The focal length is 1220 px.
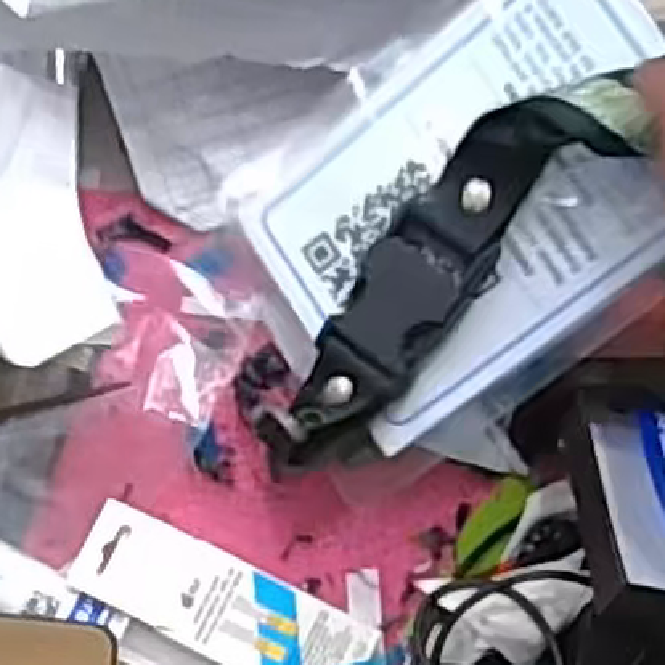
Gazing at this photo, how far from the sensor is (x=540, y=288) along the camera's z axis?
0.348 m

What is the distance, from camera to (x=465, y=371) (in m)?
0.356

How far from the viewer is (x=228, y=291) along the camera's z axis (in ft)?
1.295

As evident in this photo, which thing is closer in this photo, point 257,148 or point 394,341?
point 394,341

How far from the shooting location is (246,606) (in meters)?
0.374

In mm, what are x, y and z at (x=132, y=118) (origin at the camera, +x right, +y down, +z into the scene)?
(-62, -67, 386)

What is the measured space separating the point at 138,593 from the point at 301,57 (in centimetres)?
17.1

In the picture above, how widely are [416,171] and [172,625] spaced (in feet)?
0.513

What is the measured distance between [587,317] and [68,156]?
0.521 ft

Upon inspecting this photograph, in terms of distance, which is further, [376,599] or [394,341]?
[376,599]

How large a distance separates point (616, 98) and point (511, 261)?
59 mm

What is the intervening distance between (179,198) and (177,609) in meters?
0.129

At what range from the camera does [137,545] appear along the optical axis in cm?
37.0

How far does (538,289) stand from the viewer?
349 millimetres

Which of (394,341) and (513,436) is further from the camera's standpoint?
(513,436)

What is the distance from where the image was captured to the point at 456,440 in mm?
388

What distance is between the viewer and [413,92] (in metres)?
0.368

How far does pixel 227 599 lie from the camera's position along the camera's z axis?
1.224ft

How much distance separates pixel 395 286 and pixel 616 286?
6.3cm

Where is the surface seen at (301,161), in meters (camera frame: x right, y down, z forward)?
(-0.010, -0.053, 0.383)

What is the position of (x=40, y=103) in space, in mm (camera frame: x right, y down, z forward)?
(-83, -65, 355)
